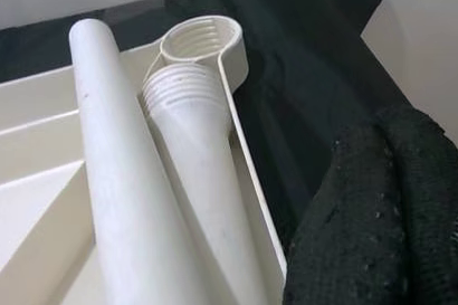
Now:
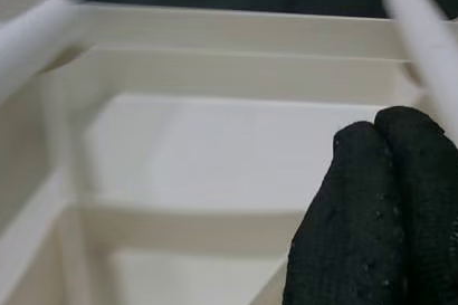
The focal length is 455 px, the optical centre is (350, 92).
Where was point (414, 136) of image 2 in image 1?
on the gripper
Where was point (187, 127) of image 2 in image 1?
out of view
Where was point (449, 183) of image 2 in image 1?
on the gripper
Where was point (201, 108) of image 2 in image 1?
out of view
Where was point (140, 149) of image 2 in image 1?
out of view
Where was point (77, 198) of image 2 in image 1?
out of view
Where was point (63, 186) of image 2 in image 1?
out of view
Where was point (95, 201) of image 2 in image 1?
out of view
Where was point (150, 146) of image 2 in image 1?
out of view
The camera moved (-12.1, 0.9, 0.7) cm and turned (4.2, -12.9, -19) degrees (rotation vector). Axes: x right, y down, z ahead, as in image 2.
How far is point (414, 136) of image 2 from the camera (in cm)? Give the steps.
In image 1: it moves with the camera, so can't triangulate
Depth by eye ≈ 7.9 cm
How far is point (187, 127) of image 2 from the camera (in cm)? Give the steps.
In image 1: out of view, so can't triangulate
Depth by eye ≈ 27.0 cm
